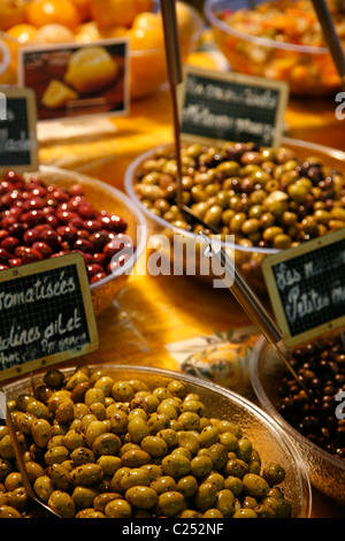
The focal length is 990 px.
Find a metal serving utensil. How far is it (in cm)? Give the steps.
Location: (248, 302)
Edge pixels: (204, 235), (311, 397)
Apparent span = sqrt((311 - 204)**2 + (397 - 235)**2) = 194 px
True span ~ 18.0 cm
Depth = focal length * true span / apparent span = 990 * 18.0 / 194 = 91.9 cm
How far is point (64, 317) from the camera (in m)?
0.957
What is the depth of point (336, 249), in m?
1.031
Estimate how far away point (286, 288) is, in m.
0.998
